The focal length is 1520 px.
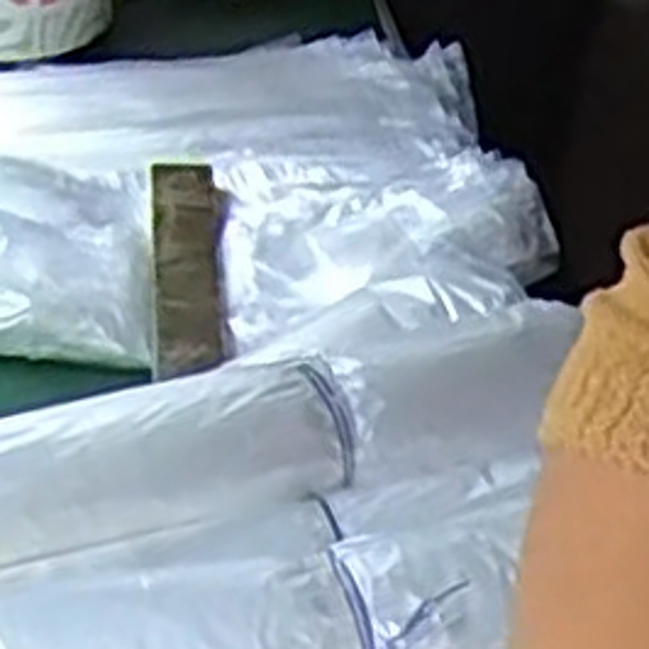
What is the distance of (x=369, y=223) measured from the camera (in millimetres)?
878

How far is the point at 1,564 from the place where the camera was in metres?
0.59

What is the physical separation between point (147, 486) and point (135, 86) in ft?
1.77

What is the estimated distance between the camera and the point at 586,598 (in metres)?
0.32

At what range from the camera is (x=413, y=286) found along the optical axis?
2.660ft

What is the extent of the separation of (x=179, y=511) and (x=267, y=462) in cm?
4.5

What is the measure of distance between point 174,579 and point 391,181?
16.76 inches

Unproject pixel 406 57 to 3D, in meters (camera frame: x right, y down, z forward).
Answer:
(0.060, -0.195, 1.121)

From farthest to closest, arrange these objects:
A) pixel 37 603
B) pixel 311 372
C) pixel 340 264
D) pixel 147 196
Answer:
pixel 147 196 > pixel 340 264 > pixel 311 372 > pixel 37 603

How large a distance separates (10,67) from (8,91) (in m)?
0.07

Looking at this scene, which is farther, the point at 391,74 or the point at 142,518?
the point at 391,74

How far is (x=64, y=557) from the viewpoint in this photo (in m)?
0.60

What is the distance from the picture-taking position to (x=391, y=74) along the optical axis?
3.628 feet

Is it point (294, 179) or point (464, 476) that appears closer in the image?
point (464, 476)

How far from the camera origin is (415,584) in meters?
0.57

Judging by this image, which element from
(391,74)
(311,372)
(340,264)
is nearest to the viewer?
(311,372)

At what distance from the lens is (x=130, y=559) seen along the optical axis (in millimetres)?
613

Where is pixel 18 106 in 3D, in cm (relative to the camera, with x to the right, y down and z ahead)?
(-21.1, -15.0, 105.3)

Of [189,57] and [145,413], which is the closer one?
[145,413]

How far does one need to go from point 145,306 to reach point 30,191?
0.11 m

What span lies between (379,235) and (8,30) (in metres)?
0.39

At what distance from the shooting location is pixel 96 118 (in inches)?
41.50

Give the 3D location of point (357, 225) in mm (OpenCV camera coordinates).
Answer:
(19, -57, 879)
